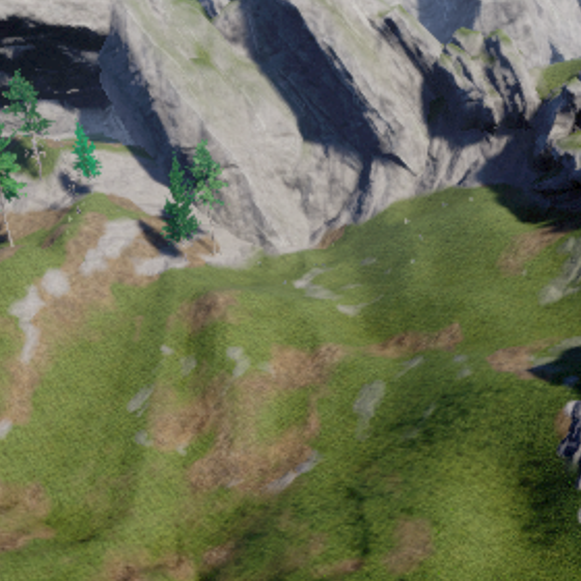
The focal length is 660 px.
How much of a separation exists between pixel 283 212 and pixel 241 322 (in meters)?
24.4

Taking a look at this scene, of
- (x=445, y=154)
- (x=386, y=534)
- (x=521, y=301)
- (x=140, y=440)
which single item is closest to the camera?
(x=386, y=534)

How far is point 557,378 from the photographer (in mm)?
43418

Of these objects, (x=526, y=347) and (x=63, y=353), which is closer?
(x=526, y=347)

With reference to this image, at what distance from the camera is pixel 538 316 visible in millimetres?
54533

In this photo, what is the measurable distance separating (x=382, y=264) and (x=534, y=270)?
15424mm

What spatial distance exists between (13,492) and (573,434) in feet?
125

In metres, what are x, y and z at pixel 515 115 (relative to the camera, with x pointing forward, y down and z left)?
(76.91, -17.92, -23.30)

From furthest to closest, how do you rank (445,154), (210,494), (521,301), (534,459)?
(445,154), (521,301), (210,494), (534,459)

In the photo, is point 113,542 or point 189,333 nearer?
point 113,542

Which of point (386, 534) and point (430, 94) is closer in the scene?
point (386, 534)

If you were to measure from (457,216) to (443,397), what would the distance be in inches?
1146

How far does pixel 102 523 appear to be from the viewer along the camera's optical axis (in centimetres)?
4377

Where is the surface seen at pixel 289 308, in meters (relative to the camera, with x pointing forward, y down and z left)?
(62.94, 1.95, 0.32)

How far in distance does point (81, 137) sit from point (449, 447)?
54.0m

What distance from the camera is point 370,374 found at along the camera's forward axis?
175 feet

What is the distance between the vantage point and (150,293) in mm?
66285

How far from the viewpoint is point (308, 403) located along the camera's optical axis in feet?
172

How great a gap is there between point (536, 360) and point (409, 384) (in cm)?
862

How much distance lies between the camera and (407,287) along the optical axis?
212 feet

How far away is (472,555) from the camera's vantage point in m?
35.0

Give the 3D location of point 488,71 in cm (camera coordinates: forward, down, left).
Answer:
(7961, -2325, -2107)

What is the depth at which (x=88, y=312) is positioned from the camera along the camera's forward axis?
208 ft
